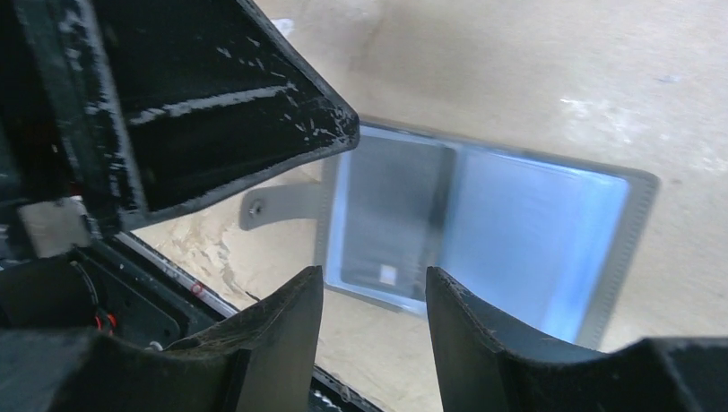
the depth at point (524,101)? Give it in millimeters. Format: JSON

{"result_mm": 180}

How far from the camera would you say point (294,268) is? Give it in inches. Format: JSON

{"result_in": 10}

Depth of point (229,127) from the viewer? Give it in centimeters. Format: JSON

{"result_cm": 11}

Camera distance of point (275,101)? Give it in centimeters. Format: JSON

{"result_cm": 11}

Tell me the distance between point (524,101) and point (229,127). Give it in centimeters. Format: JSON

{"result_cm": 14}

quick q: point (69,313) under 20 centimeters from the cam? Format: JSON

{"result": false}

